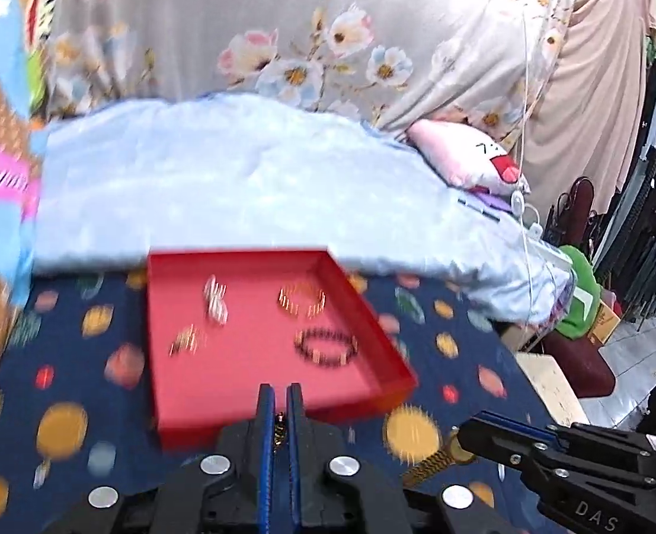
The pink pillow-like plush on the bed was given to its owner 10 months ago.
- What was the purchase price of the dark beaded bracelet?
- The photo cannot show this.
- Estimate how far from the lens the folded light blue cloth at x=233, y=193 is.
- Close to 605 mm.
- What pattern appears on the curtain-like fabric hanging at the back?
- A floral pattern
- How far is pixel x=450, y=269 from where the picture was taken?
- Approximately 627 mm.
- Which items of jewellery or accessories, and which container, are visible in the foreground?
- A dark beaded bracelet, gold-coloured jewellery, a silver-coloured accessory and a red tray
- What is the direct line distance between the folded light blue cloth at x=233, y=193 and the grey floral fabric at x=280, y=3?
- They're about 729 mm apart.
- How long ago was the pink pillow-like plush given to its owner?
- 10 months ago
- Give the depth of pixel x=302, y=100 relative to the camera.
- That's 1158 mm.
